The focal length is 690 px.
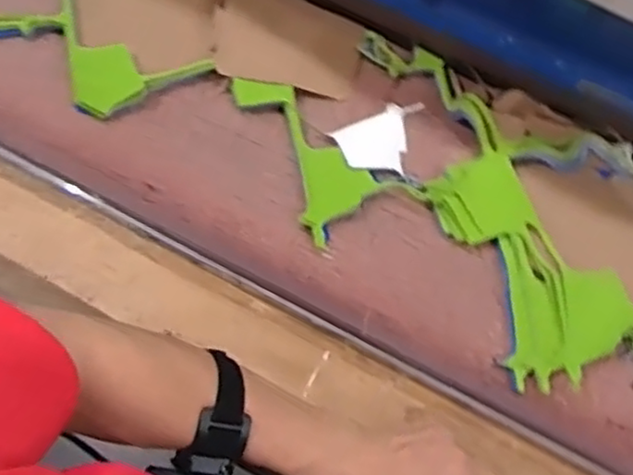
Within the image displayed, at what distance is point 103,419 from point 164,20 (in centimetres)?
41.1

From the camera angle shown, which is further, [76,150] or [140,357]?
[76,150]

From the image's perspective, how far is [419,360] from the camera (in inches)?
22.78

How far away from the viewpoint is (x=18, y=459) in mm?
304

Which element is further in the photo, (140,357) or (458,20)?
(458,20)

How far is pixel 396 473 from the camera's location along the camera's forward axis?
502 mm

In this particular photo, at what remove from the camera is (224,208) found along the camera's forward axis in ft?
2.04

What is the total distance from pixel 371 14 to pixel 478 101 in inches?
5.01

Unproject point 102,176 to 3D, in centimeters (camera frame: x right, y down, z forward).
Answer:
(-19.6, -5.5, 63.4)

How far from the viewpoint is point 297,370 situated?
1.971 ft

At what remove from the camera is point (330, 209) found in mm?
609

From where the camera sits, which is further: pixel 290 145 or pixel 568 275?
pixel 290 145

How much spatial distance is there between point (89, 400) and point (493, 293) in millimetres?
338

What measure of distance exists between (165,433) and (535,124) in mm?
423

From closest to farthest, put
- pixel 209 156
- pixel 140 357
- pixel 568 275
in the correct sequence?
pixel 140 357, pixel 568 275, pixel 209 156

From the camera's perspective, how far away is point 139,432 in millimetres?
449

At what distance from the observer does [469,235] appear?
1.972 ft

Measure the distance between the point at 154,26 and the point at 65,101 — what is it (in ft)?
0.38

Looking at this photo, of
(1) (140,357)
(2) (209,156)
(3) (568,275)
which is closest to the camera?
(1) (140,357)

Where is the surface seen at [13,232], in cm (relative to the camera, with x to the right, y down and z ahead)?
(-28.5, -0.5, 65.0)

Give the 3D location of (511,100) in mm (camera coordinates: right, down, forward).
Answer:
(181, -127, 643)

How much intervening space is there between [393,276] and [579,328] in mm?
157

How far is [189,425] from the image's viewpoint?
464 millimetres
